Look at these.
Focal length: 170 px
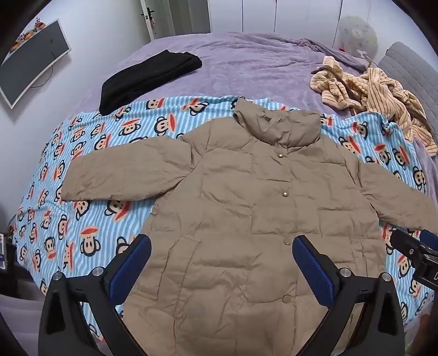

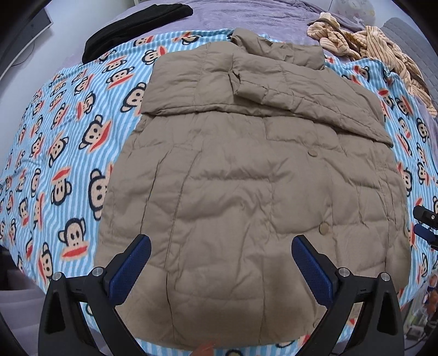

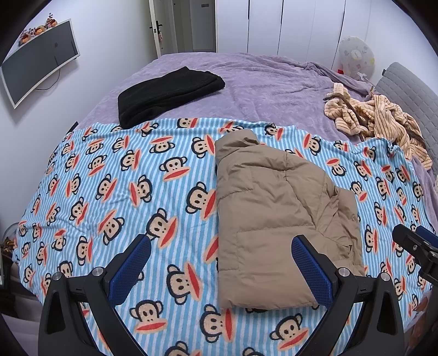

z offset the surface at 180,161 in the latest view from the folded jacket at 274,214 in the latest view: 18.9 cm.
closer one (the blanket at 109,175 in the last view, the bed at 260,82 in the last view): The blanket.
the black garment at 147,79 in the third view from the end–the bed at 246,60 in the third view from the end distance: 45.9 cm.
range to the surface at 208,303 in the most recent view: 27.0 cm.
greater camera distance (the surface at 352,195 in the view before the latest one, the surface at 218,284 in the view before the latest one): The surface at 352,195 in the view before the latest one.
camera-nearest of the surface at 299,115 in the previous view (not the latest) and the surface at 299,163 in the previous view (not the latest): The surface at 299,163 in the previous view (not the latest).
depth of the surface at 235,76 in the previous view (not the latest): 23.6 cm.
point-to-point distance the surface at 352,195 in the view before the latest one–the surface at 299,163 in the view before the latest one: 9.9 cm.
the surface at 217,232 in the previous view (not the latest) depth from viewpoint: 17.1 cm.
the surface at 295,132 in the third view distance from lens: 53.4 cm.
